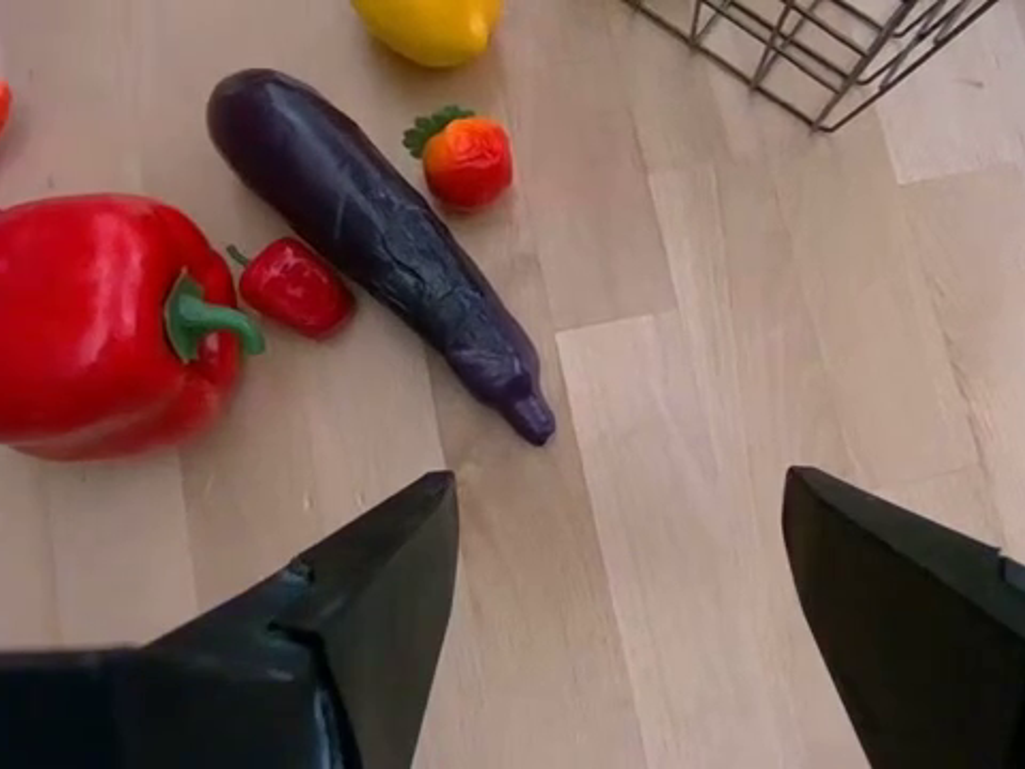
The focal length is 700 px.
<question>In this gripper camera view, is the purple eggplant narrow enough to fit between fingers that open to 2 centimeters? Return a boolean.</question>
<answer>false</answer>
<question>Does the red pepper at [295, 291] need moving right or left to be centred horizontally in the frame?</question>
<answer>right</answer>
